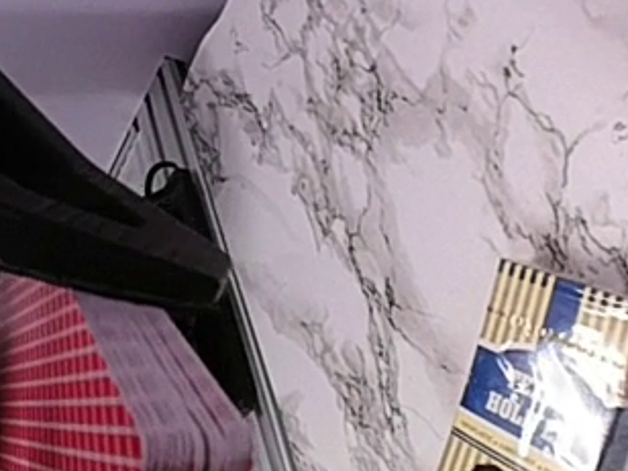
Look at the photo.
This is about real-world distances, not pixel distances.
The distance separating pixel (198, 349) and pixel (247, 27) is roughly 0.219 meters.
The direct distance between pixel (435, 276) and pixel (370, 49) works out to 0.126 meters.
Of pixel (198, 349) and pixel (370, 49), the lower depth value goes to pixel (370, 49).
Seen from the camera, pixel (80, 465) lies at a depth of 0.078 meters.
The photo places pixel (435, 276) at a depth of 0.305 meters.
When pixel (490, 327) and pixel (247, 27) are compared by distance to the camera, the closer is pixel (490, 327).
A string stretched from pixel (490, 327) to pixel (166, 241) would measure 0.177 meters.
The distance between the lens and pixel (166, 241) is 0.100 meters.
